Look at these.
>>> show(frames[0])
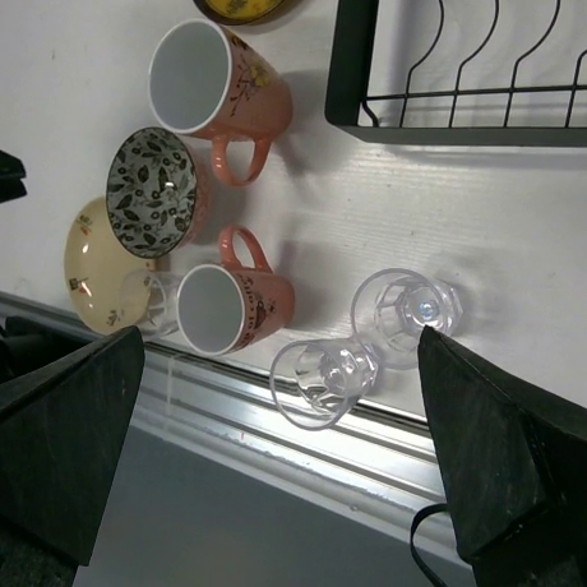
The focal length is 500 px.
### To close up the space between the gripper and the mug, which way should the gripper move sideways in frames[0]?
left

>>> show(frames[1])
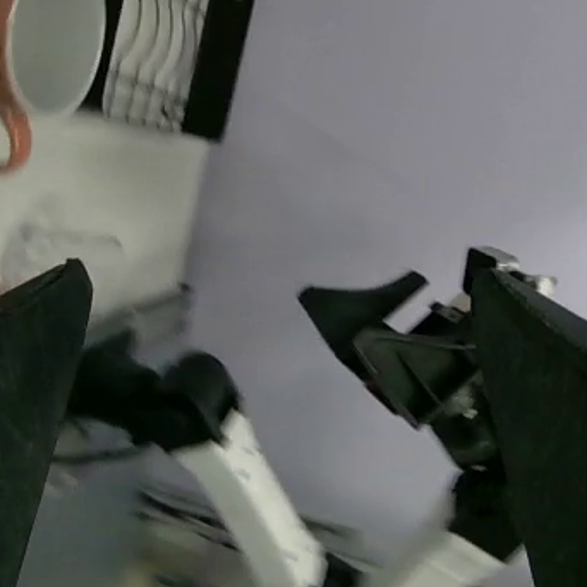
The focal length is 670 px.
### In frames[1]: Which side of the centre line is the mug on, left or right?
left

